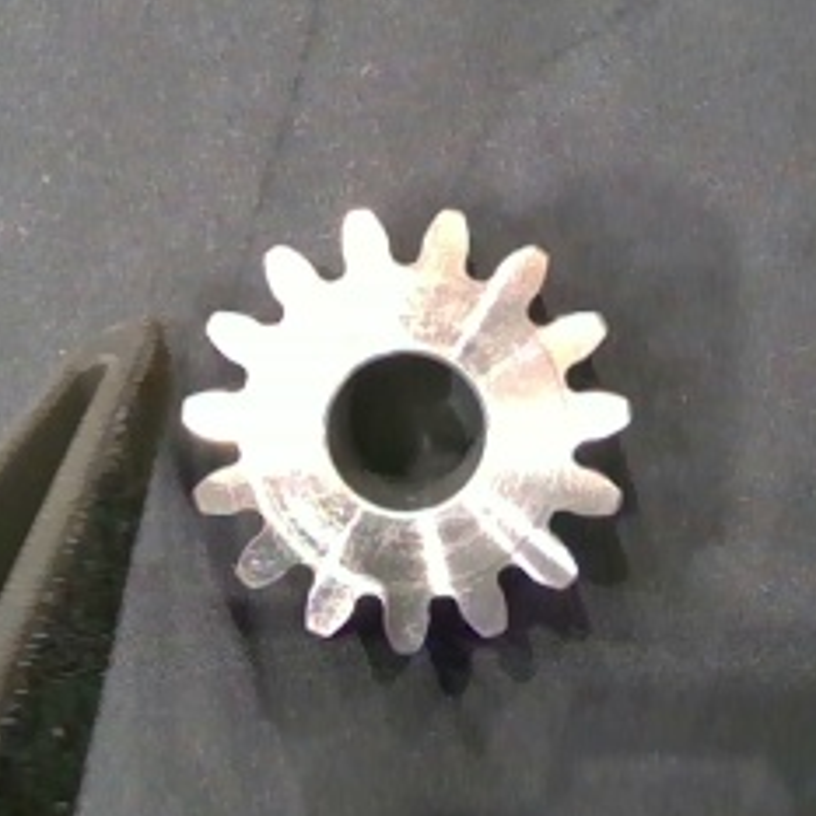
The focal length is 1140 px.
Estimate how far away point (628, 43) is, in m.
0.13
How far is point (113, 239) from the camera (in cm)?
13.2
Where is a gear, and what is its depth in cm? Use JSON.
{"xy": [404, 422], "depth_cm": 12.8}
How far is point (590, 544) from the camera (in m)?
0.13
